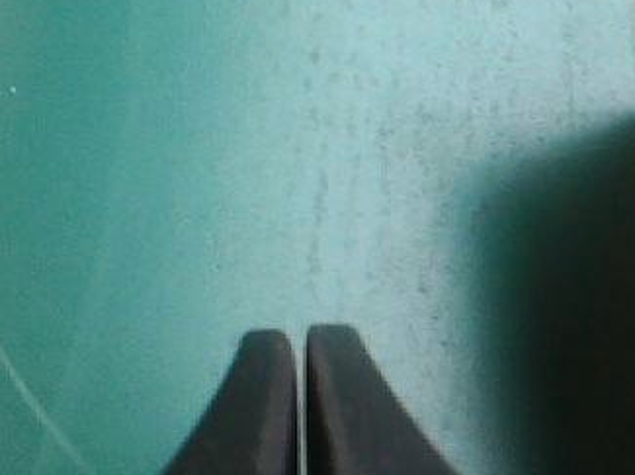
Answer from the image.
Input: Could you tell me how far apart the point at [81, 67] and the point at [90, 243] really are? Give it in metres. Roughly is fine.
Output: 0.06
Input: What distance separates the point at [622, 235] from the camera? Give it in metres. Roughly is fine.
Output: 0.32
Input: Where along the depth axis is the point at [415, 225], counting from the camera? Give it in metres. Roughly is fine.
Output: 0.31
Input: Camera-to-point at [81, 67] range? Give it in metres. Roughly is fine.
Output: 0.30
